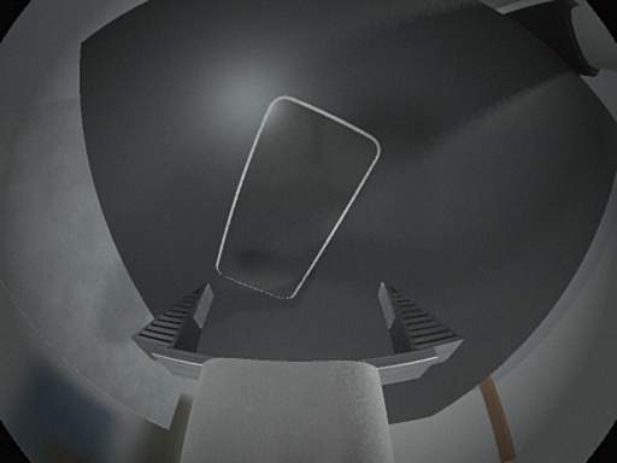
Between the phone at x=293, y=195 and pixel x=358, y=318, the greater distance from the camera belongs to pixel x=358, y=318.
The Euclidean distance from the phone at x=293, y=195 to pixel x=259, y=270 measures 0.074 m.
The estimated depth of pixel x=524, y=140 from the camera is 0.118 m.
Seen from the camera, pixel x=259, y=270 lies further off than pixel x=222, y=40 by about 0.083 m.
